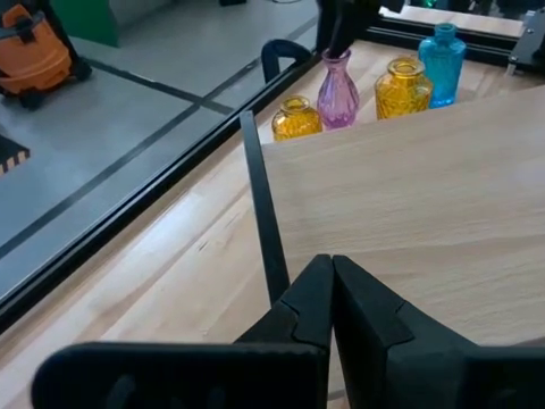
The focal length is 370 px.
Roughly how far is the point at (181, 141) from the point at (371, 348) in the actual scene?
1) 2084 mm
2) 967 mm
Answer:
1
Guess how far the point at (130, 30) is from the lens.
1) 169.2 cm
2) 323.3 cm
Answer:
2
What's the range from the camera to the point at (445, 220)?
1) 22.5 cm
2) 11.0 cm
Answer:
1
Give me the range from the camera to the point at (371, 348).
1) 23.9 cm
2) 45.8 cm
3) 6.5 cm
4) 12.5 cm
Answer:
3
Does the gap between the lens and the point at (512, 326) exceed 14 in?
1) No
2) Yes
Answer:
1
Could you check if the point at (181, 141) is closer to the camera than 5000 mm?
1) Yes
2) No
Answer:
1
